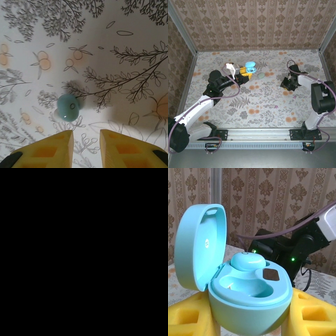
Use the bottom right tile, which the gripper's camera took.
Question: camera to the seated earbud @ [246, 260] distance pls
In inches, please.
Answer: ~3.8 in.

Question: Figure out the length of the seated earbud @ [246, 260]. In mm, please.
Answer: ~21 mm.

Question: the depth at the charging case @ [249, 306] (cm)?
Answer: ~6.8 cm.

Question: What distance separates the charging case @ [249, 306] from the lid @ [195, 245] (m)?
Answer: ~0.033 m.

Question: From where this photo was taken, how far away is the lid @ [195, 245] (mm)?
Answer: ~68 mm.

